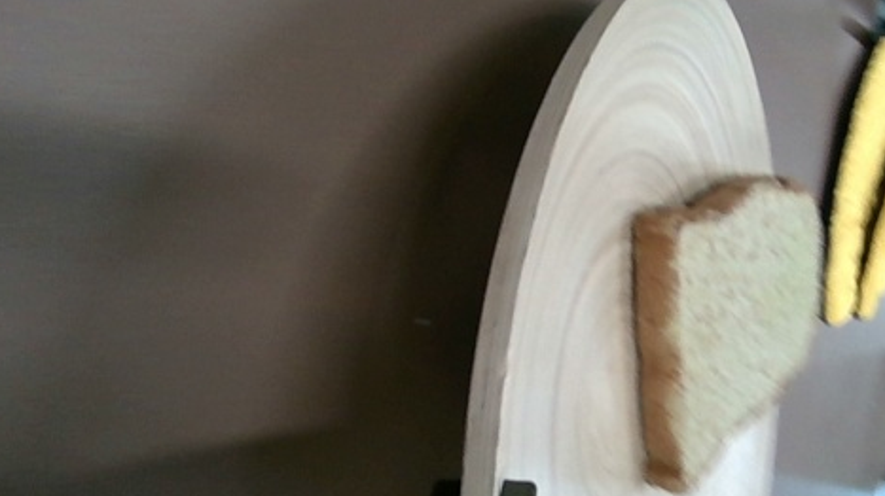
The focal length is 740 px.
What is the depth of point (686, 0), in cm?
24.2
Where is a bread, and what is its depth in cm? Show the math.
Position in the image: (730, 262)
Edges: (727, 182), (727, 442)
Size in the image = 442 - 182 = 260 px
Actual size ≈ 10.4 cm
Distance from the camera = focal length · actual size / size in the image = 740 · 10.4 / 260 = 29.6 cm
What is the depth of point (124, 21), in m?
0.143
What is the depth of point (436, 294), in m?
0.227
